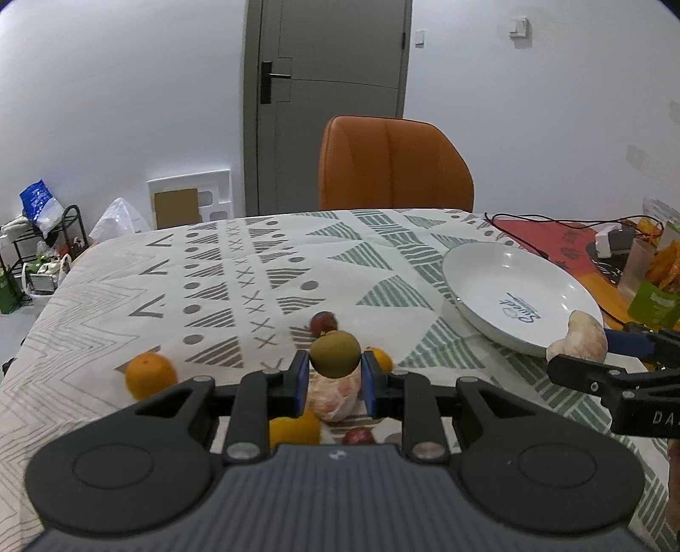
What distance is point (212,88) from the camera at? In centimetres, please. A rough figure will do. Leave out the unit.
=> 126
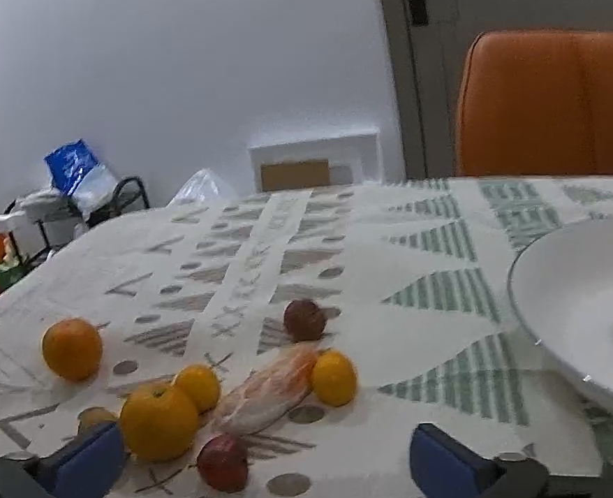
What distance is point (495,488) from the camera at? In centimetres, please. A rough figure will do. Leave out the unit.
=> 8
